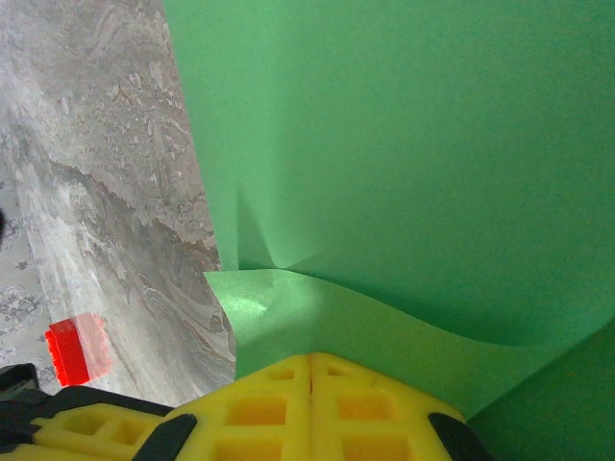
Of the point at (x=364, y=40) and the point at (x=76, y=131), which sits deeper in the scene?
The point at (x=76, y=131).
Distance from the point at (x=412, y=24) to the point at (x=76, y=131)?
20.7 centimeters.
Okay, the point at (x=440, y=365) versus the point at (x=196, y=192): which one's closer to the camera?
The point at (x=440, y=365).
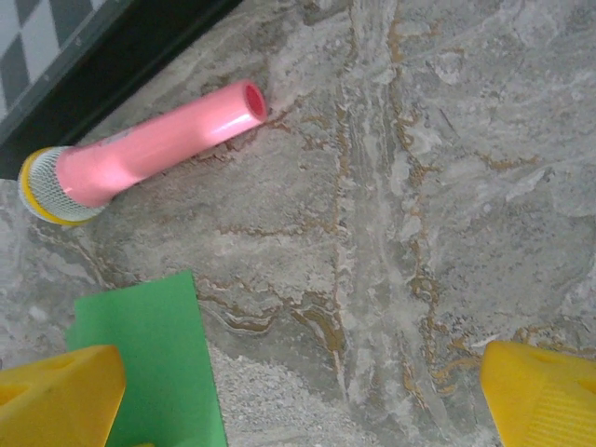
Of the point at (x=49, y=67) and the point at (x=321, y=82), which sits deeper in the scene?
The point at (x=49, y=67).
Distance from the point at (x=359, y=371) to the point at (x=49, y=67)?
24.7 centimeters.
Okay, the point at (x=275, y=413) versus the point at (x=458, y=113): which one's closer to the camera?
The point at (x=458, y=113).
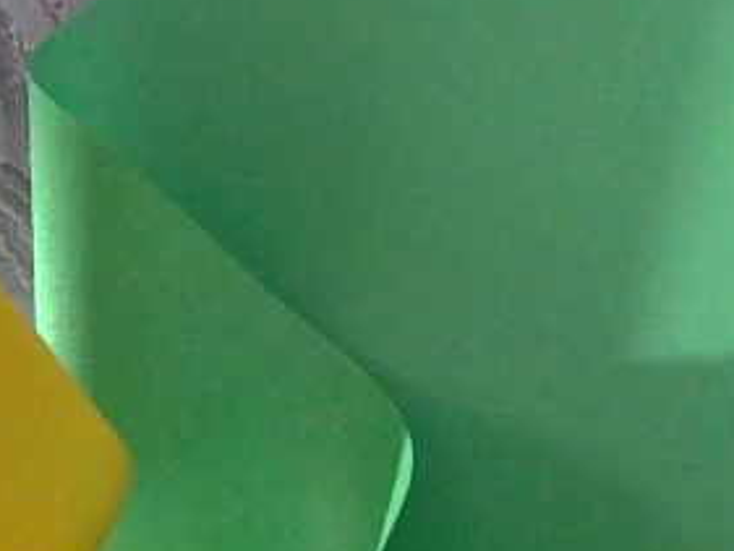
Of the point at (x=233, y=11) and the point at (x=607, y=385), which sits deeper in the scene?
The point at (x=233, y=11).
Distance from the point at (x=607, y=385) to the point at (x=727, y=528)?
1.6 centimeters.
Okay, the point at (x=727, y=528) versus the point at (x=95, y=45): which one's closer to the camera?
The point at (x=727, y=528).
